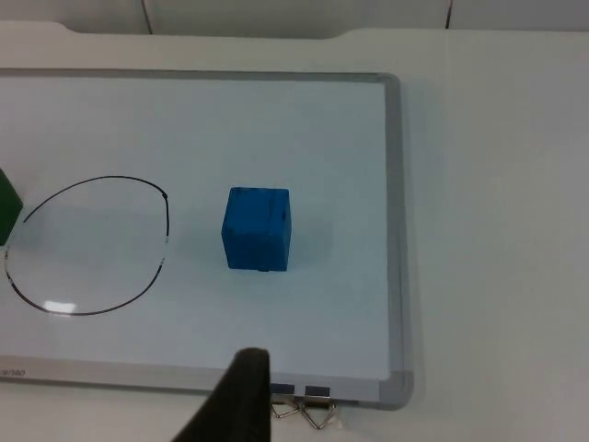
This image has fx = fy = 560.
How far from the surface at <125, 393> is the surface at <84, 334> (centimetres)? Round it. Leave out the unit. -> 6
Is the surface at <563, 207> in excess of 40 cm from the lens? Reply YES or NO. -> YES
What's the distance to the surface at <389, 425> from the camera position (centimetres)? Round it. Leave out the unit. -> 39
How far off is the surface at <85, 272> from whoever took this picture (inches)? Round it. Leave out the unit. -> 19
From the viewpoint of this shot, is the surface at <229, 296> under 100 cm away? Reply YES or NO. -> YES
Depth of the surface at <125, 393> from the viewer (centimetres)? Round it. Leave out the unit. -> 41
